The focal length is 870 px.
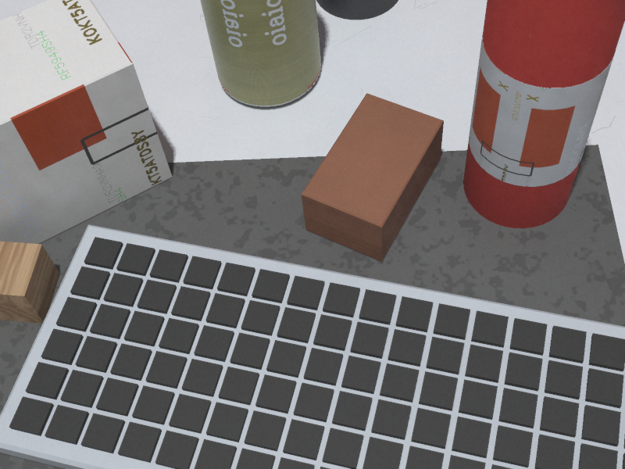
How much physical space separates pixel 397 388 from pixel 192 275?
0.12m

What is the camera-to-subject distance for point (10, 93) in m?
0.43

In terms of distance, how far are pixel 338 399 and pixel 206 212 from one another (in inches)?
5.69

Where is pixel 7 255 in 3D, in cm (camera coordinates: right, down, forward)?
(-16.0, 1.1, 45.8)

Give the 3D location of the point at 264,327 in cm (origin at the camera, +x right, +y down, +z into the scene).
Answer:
(-2.4, 4.7, 44.2)

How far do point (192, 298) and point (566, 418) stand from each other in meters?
0.19

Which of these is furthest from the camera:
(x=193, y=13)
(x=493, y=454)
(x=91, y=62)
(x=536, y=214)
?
(x=193, y=13)

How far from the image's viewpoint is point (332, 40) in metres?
0.57

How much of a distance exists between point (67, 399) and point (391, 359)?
0.16 metres

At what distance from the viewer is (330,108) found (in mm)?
538

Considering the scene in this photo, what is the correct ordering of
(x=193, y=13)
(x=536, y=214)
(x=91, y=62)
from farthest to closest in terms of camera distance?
(x=193, y=13) > (x=536, y=214) > (x=91, y=62)

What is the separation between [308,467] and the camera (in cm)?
40.2

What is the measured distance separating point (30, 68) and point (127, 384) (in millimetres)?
165

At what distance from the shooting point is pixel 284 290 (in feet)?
1.49

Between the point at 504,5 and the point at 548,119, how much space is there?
0.06 meters

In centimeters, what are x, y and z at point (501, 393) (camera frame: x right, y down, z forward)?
(9.0, 7.6, 41.8)

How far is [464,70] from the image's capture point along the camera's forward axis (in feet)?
1.79

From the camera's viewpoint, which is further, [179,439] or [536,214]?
[536,214]

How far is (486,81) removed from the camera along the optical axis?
0.41 meters

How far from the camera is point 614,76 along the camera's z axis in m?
0.54

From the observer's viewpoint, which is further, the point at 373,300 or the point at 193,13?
the point at 193,13

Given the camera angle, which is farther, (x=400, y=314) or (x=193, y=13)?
(x=193, y=13)

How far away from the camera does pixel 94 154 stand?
469mm
